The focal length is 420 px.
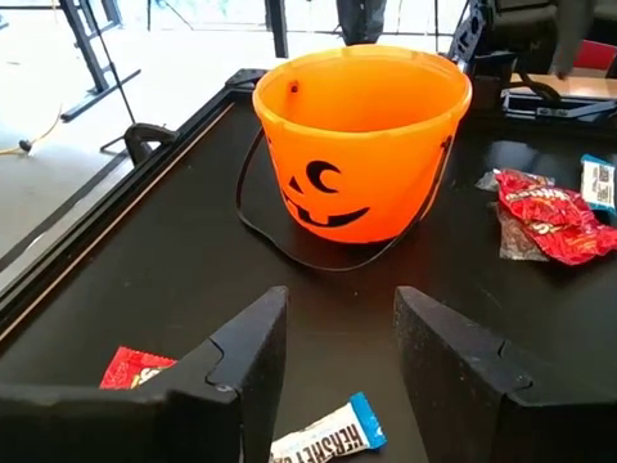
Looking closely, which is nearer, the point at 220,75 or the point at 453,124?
the point at 453,124

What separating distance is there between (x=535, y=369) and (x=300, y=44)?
3.398 metres

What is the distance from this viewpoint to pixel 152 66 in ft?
10.170

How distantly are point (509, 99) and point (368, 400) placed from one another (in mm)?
445

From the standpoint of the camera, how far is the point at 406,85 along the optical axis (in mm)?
410

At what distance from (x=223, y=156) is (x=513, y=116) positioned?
0.368 metres

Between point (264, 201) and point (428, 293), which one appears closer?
point (428, 293)

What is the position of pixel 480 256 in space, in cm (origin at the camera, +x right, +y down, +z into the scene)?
(15.5, 2.3, 38.4)

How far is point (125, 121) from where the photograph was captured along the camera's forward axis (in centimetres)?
247.1

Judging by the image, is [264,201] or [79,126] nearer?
[264,201]

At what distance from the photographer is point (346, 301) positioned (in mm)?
356

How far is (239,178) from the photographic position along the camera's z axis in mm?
457

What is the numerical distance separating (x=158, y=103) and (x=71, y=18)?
70.4 cm

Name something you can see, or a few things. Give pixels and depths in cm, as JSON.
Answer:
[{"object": "white-and-blue bar", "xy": [327, 436], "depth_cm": 26.3}]

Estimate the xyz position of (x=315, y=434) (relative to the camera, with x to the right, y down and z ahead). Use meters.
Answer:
(0.004, 0.130, 0.264)

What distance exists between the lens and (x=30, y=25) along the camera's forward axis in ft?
12.323

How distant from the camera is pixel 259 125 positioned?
585mm

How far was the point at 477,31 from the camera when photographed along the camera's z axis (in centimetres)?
47.4
